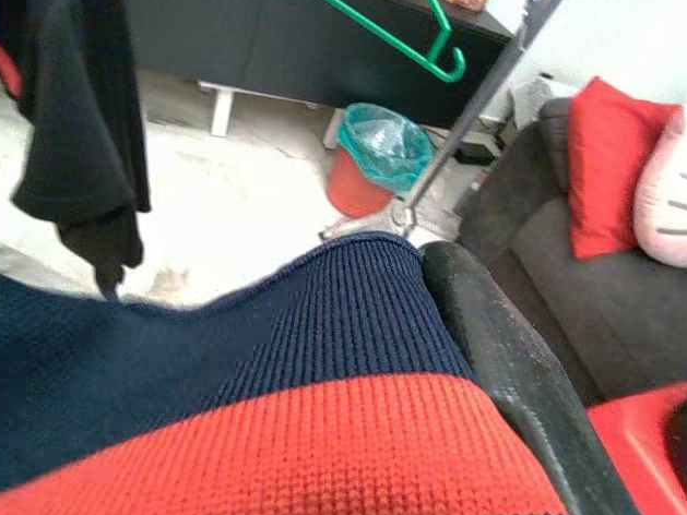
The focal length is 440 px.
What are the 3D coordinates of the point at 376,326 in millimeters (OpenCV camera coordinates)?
(5, 10, 66)

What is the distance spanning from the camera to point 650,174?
34.50 inches

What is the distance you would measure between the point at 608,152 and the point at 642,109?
11.2 cm

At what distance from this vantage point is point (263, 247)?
3.668ft

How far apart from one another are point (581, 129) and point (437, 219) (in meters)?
0.61

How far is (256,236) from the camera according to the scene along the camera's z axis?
44.58 inches

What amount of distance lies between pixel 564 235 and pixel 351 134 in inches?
22.70

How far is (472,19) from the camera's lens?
49.14 inches

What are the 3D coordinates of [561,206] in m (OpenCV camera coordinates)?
(0.516, -0.120, 1.033)

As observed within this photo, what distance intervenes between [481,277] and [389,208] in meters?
1.34

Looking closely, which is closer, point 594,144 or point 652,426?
point 652,426

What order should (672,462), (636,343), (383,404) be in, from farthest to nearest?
(636,343) → (672,462) → (383,404)

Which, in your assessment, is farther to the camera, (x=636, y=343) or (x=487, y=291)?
(x=636, y=343)

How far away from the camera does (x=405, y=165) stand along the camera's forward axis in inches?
45.43

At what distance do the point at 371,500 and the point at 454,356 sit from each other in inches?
0.88

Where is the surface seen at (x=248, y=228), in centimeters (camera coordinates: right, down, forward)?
(-24.5, -7.5, 113.7)

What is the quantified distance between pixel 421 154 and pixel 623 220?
0.54 m

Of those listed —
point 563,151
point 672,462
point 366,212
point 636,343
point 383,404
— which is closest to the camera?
point 383,404

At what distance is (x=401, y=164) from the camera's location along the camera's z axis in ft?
3.77

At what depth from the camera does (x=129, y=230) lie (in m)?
0.61

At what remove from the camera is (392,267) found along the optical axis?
7.9 cm

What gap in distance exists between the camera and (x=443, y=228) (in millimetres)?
1484

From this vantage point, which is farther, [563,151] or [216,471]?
[563,151]
